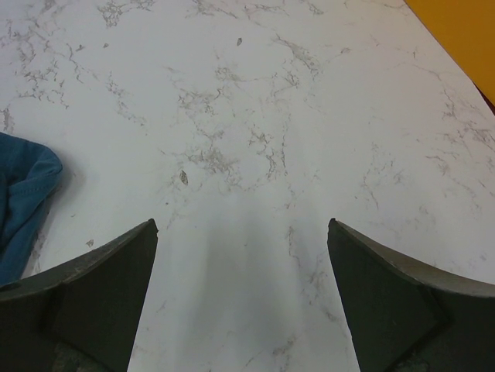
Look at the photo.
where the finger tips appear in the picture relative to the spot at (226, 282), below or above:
Above.
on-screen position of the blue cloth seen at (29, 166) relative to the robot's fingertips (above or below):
Above.
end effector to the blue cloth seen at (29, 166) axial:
8.1cm.
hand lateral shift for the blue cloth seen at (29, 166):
Left by 16.3cm.
